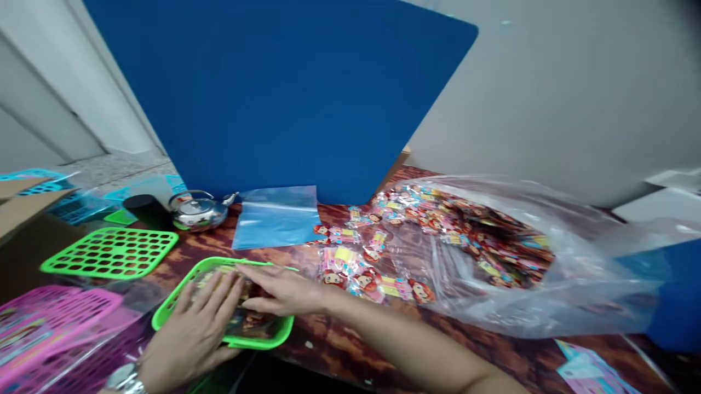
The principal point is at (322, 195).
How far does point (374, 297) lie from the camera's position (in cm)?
39.9

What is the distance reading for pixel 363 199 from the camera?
2.167 feet

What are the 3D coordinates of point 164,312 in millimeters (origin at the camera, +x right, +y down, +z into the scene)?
(-241, 238, 264)

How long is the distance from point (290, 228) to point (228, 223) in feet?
0.624

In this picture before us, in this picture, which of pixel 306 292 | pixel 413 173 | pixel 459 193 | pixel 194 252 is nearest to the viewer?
pixel 306 292

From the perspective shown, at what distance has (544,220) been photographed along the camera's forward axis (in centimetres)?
59.0

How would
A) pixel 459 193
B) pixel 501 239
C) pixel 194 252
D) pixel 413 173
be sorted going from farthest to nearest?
pixel 413 173
pixel 459 193
pixel 501 239
pixel 194 252

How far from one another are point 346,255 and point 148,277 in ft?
1.497

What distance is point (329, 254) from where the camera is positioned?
0.463 metres

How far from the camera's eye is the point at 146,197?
0.402m

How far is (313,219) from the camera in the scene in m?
0.584

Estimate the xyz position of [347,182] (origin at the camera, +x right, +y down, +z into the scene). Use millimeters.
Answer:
(100, -68, 648)

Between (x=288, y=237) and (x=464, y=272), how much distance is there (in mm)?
513

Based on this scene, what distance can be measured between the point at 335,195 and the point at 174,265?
20.94 inches

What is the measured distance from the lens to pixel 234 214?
0.555 meters

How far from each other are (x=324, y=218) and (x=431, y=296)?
0.381 m

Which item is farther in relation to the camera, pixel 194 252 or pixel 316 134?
pixel 316 134

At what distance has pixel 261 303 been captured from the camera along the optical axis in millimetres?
250

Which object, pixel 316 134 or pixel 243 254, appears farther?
pixel 316 134

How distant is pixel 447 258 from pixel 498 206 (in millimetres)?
391

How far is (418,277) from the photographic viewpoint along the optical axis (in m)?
0.463

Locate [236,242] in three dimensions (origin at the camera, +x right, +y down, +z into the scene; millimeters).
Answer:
(-232, 170, 473)

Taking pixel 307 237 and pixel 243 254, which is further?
pixel 307 237
